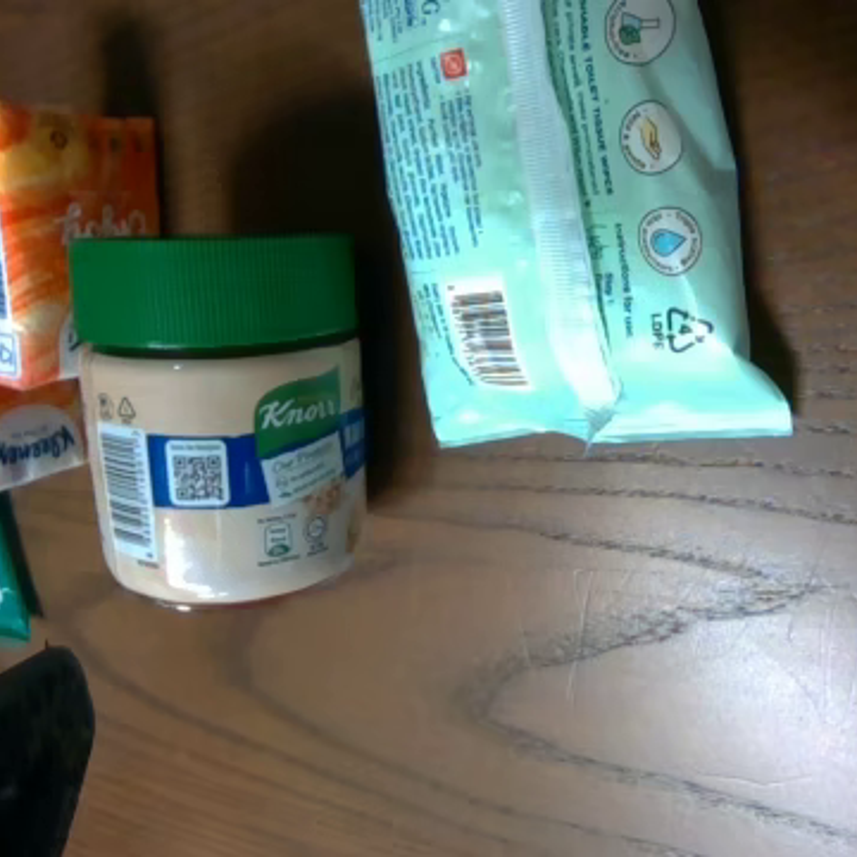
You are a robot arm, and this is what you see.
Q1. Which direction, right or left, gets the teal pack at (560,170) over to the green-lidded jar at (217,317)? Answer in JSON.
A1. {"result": "left"}

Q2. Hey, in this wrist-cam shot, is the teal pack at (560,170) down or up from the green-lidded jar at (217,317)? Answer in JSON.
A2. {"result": "up"}

